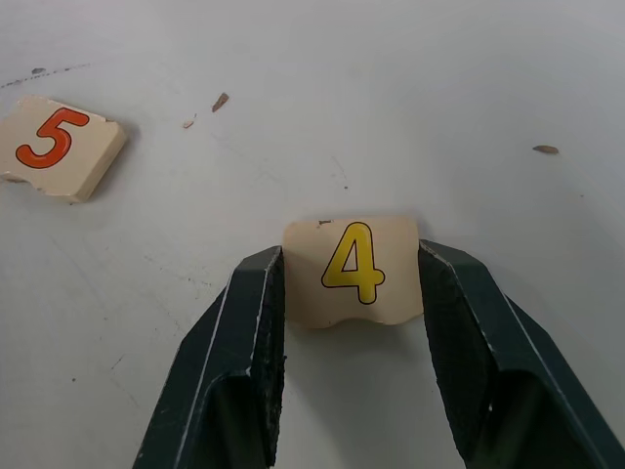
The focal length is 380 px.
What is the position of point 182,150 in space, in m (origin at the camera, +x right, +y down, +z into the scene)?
(-0.037, -0.023, 0.111)

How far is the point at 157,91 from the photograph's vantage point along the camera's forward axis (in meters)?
0.12

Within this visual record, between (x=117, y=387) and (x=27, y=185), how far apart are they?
0.06m

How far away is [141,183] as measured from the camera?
4.21 inches

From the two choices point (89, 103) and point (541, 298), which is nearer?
point (541, 298)

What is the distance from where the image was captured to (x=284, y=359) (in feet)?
0.30

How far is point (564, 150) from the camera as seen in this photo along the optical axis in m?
0.11

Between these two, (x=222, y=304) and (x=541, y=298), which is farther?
(x=541, y=298)

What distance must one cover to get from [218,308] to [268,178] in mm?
49

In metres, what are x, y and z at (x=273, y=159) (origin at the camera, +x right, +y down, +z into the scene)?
(-0.010, -0.020, 0.110)

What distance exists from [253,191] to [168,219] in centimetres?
2.4

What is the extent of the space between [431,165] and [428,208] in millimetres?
14

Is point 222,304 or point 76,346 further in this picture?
point 76,346

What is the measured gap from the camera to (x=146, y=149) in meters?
0.11

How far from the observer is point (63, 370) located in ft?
0.29

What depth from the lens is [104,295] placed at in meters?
0.10

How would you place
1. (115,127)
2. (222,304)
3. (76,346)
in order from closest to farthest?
(222,304) → (76,346) → (115,127)

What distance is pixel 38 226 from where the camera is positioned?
103mm

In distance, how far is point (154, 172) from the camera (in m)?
0.11

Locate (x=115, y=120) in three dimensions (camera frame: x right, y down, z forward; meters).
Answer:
(-0.059, -0.033, 0.114)

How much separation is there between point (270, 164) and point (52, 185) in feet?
0.20

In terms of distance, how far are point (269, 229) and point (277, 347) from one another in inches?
1.34

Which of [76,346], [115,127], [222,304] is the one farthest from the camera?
[115,127]
